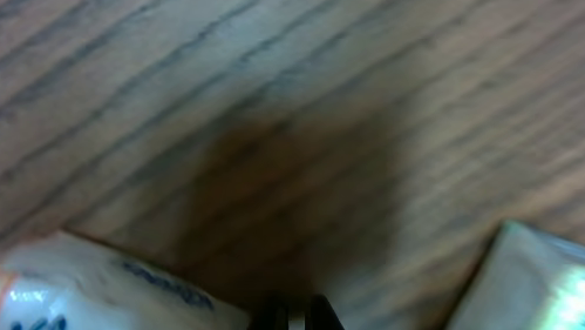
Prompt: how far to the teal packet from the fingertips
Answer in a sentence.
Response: It's 5.7 cm.

